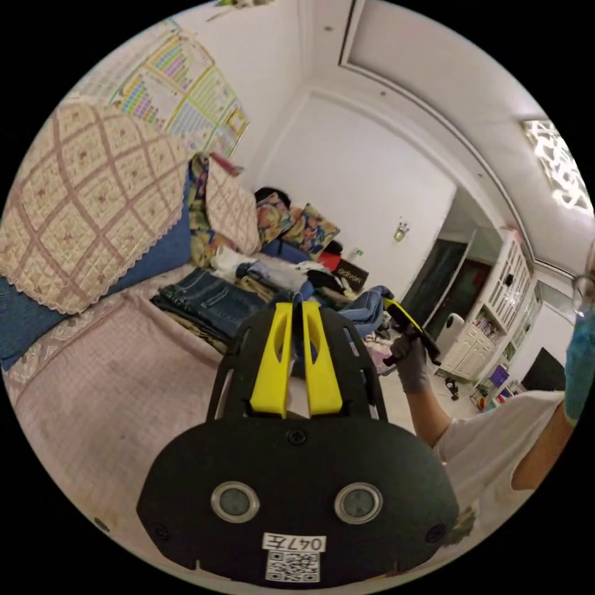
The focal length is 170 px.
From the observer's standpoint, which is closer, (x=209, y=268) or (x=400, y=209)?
(x=209, y=268)

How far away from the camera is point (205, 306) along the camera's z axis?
61.3 cm

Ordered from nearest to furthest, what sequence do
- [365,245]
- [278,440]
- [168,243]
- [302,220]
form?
[278,440] < [168,243] < [302,220] < [365,245]

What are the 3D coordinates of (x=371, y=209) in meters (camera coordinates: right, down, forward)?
(1.178, -1.521, 2.481)

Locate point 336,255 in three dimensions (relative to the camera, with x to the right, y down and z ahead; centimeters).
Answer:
(55.9, -71.9, 255.7)

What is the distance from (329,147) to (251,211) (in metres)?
1.72

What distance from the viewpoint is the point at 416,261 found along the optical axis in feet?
9.47

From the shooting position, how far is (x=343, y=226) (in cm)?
260.8

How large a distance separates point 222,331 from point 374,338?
1.20 meters

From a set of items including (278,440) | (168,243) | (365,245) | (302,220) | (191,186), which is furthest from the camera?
(365,245)

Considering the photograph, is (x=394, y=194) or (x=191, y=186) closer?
(x=191, y=186)

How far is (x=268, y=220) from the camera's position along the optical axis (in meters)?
2.08

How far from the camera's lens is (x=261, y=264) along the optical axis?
978 millimetres

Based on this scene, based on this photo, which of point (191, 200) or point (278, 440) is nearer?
point (278, 440)

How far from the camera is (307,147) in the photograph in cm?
206.2

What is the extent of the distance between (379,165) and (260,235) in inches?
88.43

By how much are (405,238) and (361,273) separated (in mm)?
1113

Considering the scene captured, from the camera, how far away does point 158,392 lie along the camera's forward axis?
0.33 m

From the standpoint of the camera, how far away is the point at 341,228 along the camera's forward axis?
261.9 cm

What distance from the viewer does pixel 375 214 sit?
8.248 feet

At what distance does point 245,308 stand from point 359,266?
255.8 centimetres

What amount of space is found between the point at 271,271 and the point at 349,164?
2.51m

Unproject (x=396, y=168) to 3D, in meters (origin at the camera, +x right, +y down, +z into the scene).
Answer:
(1.627, -2.249, 2.147)
